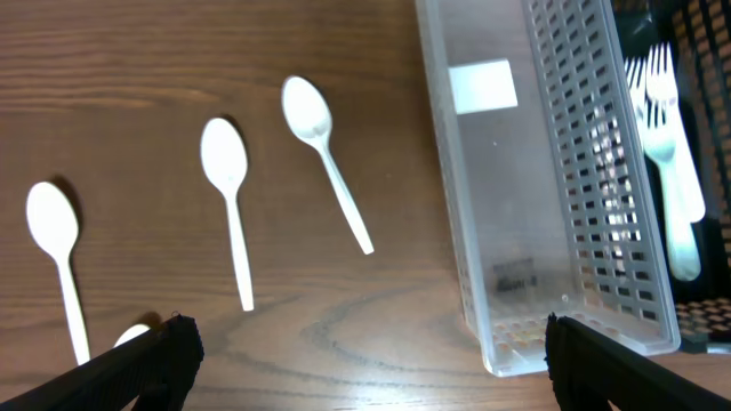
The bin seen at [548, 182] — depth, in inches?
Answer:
It's 13.3 in away.
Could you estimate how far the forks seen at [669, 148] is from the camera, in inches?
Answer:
12.8 in from the camera.
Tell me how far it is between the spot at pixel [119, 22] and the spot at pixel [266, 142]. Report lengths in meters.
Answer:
~0.184 m
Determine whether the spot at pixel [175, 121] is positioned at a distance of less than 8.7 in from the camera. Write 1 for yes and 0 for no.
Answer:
0
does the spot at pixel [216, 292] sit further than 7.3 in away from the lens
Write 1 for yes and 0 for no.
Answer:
1
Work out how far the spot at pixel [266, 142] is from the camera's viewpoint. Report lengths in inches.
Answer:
Depth: 13.3 in.
